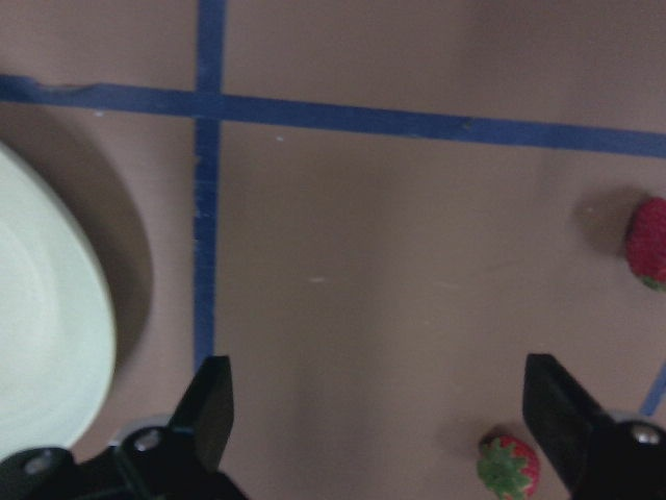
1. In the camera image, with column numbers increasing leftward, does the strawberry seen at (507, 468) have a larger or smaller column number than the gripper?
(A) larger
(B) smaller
B
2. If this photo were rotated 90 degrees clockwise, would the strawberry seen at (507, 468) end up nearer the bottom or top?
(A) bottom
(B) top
A
